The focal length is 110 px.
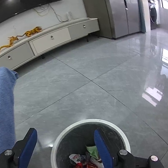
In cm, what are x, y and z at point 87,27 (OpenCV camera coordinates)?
(9.7, -93.7, 169.2)

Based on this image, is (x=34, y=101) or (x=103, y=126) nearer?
(x=103, y=126)

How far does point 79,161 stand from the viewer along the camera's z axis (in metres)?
0.363

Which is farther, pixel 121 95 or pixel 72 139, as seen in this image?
pixel 121 95

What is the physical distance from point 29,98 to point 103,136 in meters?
0.992

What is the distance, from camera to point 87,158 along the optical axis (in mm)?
388

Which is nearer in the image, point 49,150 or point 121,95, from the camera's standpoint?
point 49,150

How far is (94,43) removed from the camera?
1707mm

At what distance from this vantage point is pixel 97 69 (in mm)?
1113

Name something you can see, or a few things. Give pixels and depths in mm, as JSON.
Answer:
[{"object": "round white-rimmed trash bin", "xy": [62, 137], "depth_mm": 345}, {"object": "white TV cabinet", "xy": [49, 38], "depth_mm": 1435}, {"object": "green scrap", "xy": [92, 151], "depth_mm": 411}]

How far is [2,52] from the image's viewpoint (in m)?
1.137

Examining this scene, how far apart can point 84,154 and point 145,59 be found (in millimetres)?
1201

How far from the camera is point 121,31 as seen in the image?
170.4 cm

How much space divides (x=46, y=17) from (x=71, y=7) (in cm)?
49.7

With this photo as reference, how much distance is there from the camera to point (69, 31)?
1.555 m

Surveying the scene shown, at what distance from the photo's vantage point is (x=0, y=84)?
0.295 meters

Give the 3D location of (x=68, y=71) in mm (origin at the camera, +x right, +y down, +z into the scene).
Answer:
(-161, -132, 1177)

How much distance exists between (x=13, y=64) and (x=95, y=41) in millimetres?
1314
